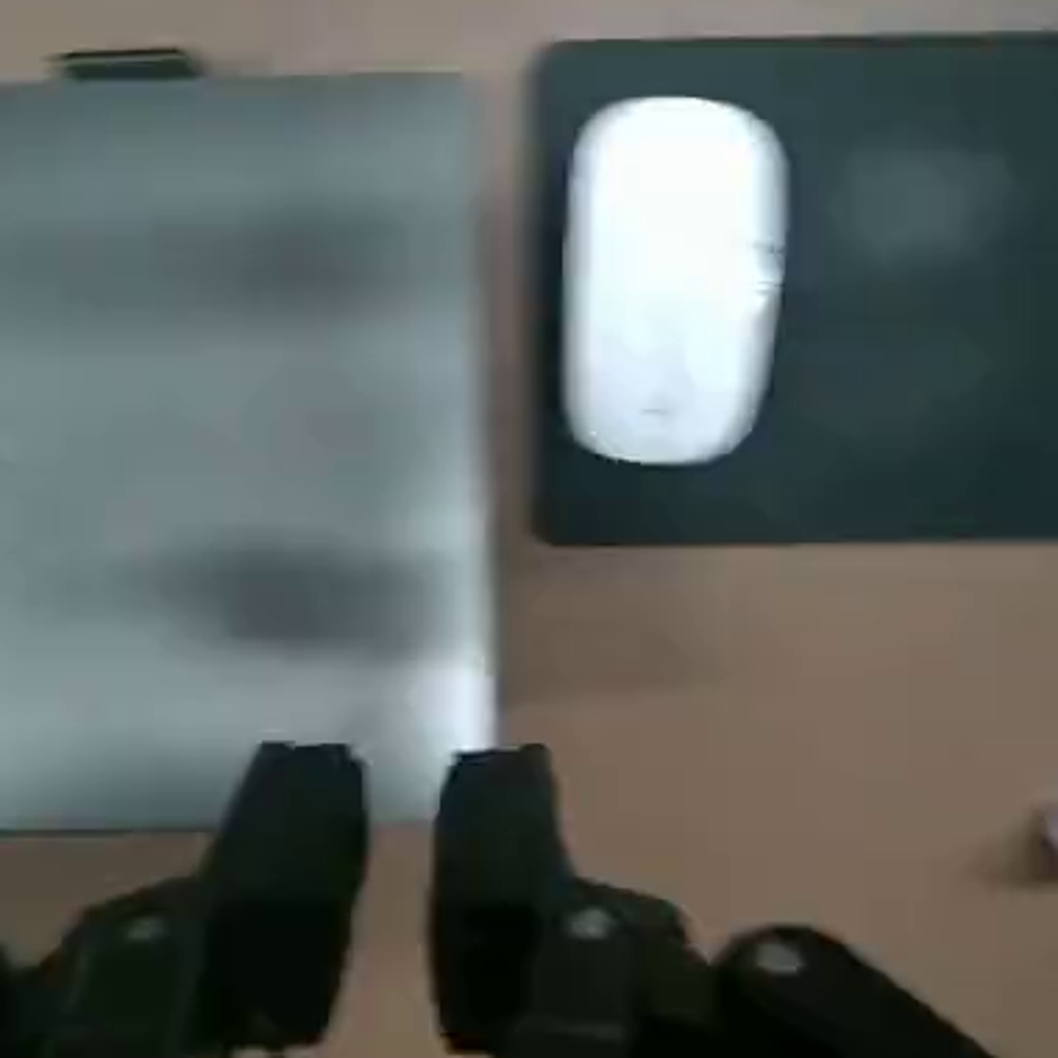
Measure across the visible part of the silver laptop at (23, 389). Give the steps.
Actual span ~ 20.8 cm
Opposite edges: (16, 88), (34, 828)
Span in pixels = sqrt((34 - 16)**2 + (828 - 88)**2) = 740 px
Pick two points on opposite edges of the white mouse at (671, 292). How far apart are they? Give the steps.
Actual span ~ 11.1 cm
Opposite edges: (663, 464), (682, 97)
Span in pixels = sqrt((682 - 663)**2 + (464 - 97)**2) = 367 px
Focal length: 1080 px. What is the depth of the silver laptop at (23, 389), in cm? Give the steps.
Distance = focal length * actual span / span in pixels = 1080 * 20.8 / 740 = 30.4 cm
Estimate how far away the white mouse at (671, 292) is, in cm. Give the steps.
Distance = focal length * actual span / span in pixels = 1080 * 11.1 / 367 = 32.7 cm
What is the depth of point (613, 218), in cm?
31.8
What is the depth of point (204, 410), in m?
0.302
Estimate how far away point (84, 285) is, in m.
0.303
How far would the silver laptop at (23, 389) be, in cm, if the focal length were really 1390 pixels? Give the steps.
Distance = focal length * actual span / span in pixels = 1390 * 20.8 / 740 = 39.1 cm
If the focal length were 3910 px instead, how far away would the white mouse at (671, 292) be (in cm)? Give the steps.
Distance = focal length * actual span / span in pixels = 3910 * 11.1 / 367 = 118.3 cm
